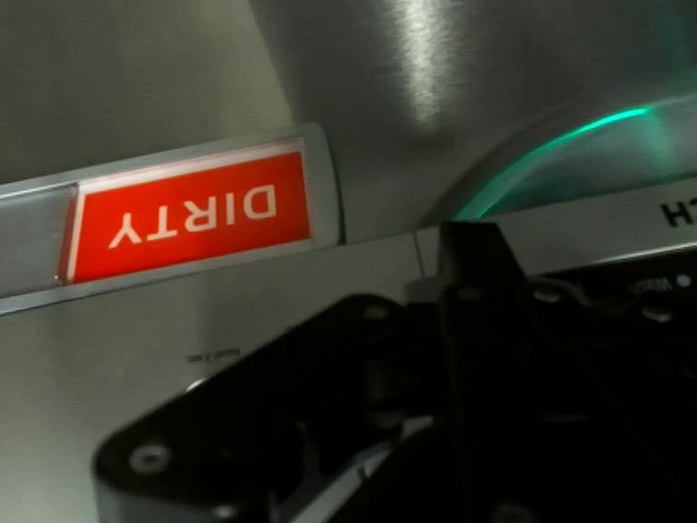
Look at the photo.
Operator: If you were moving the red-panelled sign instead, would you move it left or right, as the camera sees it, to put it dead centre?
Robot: right
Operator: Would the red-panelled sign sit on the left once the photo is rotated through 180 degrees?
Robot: no
